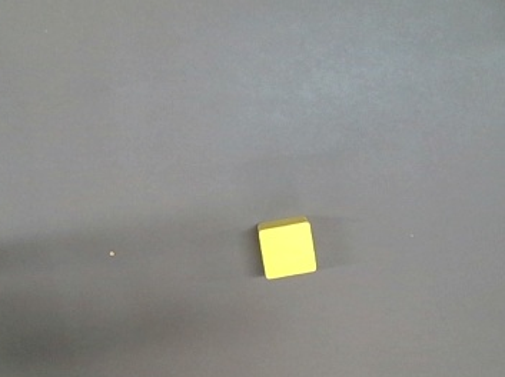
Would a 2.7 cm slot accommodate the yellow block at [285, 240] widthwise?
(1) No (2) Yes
1
